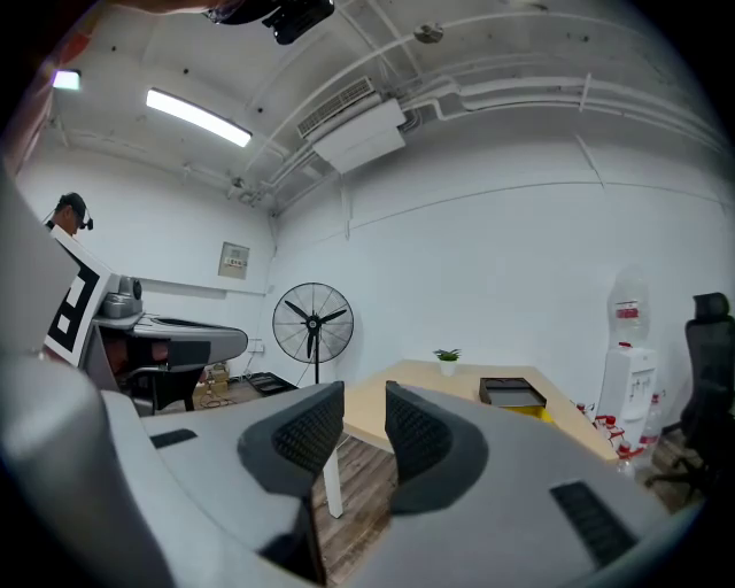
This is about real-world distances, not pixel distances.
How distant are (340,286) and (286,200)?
200.5 cm

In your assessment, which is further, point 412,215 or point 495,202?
point 412,215

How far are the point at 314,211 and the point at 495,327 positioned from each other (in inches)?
100.65

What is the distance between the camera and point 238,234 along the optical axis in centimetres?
228.2

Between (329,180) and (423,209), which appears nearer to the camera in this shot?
(423,209)

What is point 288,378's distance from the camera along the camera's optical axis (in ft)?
7.323

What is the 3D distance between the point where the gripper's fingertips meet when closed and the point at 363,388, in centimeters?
78.3

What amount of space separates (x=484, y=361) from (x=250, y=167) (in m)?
3.445

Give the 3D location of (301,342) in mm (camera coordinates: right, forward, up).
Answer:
(-609, 1512, -412)

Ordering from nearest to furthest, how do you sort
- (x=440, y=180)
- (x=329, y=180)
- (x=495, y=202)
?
(x=495, y=202)
(x=440, y=180)
(x=329, y=180)

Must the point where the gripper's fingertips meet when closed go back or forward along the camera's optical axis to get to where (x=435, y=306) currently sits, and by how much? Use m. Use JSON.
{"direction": "forward", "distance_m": 1.192}

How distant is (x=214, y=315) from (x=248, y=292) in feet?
2.095

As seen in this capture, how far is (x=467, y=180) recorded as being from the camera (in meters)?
1.218

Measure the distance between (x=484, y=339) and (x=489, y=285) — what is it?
1.265 feet

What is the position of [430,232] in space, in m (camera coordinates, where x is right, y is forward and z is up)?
(0.527, 1.376, 0.555)

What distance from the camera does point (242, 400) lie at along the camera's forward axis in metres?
1.663

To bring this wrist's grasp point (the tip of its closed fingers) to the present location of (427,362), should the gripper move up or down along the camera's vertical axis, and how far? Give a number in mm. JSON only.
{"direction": "down", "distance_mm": 446}

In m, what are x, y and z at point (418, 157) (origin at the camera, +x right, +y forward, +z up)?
(0.533, 1.500, 1.475)

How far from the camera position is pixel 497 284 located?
1059 mm

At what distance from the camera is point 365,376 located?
1.582 metres

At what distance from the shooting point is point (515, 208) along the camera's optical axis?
3.289 ft

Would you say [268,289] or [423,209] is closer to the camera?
[423,209]

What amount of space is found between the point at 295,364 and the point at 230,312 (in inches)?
51.51

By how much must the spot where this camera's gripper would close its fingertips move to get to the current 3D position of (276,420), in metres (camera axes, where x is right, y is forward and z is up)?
(-0.032, -0.047, 0.001)

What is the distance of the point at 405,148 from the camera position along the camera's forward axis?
1596mm

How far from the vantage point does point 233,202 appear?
2.163 m

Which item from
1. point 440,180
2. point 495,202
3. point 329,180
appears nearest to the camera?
point 495,202
